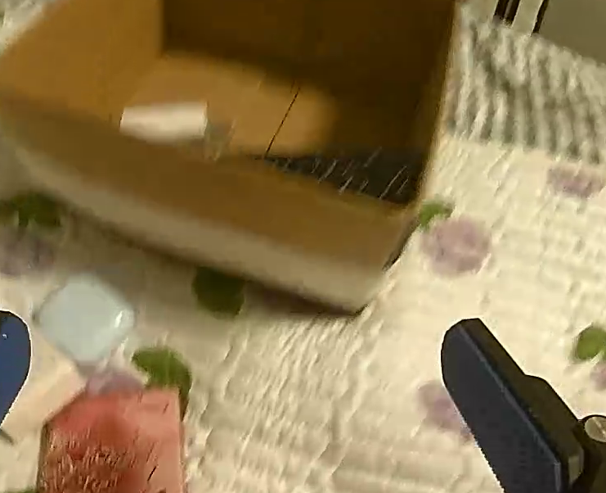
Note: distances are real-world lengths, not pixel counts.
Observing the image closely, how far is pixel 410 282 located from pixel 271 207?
12.1 centimetres

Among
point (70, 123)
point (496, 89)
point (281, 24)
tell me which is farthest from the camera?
point (496, 89)

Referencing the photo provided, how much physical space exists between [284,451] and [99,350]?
0.108 m

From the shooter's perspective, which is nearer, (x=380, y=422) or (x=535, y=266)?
(x=380, y=422)

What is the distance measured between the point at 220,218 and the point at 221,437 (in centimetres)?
10.7

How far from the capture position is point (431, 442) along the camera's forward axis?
0.755 ft

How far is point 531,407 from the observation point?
8.0cm

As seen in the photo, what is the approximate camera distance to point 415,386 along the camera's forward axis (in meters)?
0.250

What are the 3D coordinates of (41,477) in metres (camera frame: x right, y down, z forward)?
(-0.121, 0.117, 0.203)

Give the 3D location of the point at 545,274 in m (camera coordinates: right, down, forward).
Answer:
(0.159, 0.023, 0.304)

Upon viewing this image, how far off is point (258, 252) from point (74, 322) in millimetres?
108

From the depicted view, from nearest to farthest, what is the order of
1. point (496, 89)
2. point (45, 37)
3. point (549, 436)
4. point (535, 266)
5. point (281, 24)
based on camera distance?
point (549, 436)
point (45, 37)
point (535, 266)
point (281, 24)
point (496, 89)

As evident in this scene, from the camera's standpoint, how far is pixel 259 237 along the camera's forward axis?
22.9cm

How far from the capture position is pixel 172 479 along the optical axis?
0.694ft

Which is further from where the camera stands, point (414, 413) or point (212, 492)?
point (414, 413)

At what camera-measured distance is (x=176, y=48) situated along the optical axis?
376 mm

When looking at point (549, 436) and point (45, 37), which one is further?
point (45, 37)

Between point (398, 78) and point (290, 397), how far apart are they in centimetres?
23.1

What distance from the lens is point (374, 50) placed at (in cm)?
33.4

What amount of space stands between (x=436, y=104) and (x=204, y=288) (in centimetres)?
15.9

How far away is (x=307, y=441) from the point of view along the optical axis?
233 mm

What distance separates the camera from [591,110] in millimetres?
376

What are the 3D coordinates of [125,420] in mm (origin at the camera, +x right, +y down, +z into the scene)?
(-85, 89, 231)
